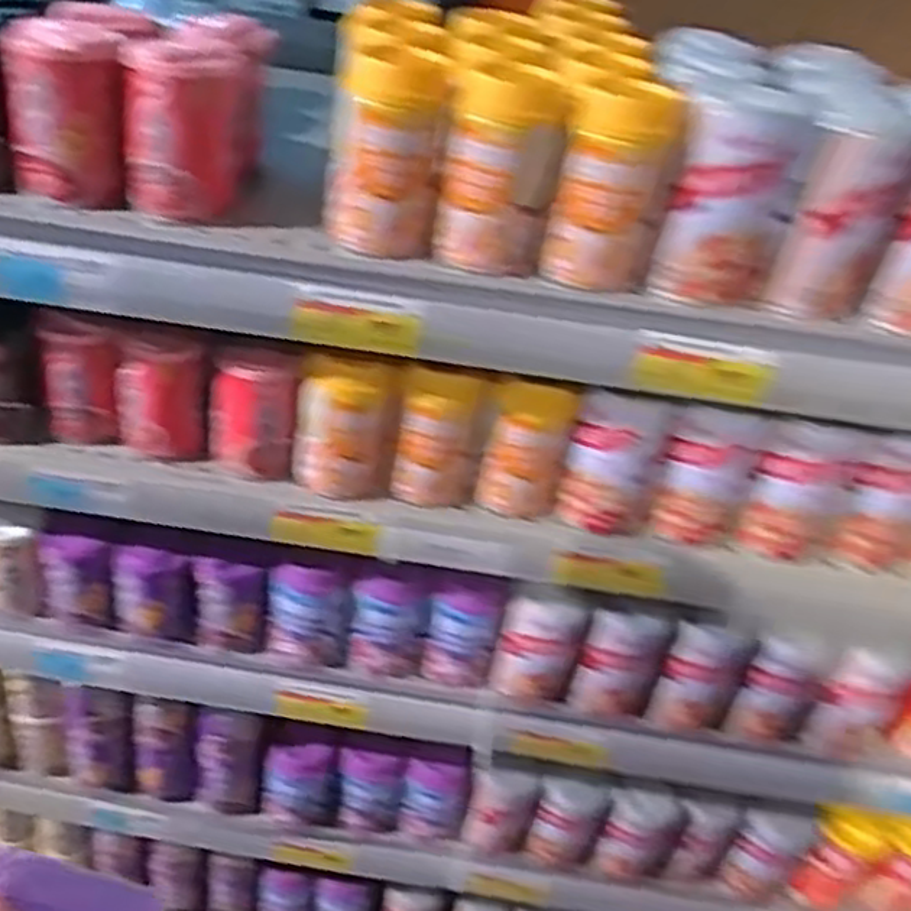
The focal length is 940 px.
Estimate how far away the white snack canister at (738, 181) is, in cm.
55.9
